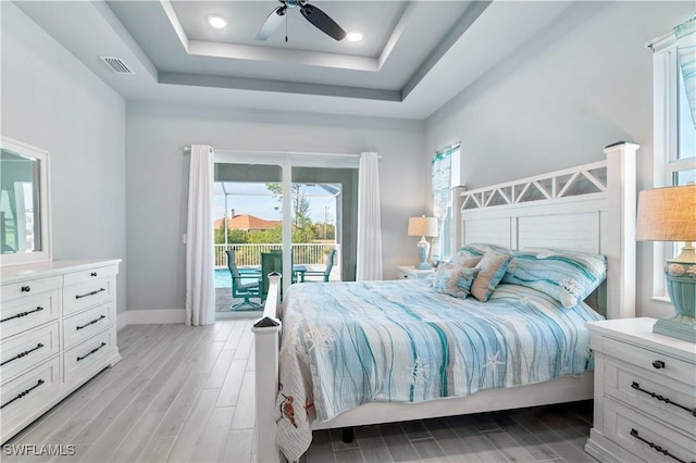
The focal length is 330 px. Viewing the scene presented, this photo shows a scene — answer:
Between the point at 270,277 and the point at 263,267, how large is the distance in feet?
6.40

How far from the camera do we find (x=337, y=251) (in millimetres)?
4906

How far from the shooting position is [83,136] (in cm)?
332

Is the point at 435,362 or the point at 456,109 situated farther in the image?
the point at 456,109

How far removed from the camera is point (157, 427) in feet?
6.53

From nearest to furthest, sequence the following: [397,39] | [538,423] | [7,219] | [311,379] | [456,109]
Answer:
[311,379] → [538,423] → [7,219] → [397,39] → [456,109]

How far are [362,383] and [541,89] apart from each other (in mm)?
2753

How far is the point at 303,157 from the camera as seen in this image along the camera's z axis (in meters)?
4.62

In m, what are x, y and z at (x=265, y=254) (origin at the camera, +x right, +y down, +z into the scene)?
(-1.16, 0.33, 4.64)

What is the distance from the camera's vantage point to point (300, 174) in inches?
185

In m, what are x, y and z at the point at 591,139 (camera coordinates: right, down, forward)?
(1.75, -0.66, 2.36)

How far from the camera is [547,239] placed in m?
2.58

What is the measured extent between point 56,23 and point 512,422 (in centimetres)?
446

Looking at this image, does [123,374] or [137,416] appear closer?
[137,416]

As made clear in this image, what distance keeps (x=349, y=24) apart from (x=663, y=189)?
2.83 metres

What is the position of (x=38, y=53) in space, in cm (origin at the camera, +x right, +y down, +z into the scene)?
(-254, -146, 269)

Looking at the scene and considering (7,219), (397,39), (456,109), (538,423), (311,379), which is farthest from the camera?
(456,109)

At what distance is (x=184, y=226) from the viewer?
435 centimetres

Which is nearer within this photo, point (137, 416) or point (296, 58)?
point (137, 416)

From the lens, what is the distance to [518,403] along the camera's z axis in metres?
1.87

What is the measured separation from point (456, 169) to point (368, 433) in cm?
328

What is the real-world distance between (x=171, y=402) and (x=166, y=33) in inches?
123

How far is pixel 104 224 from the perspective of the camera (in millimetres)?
3717
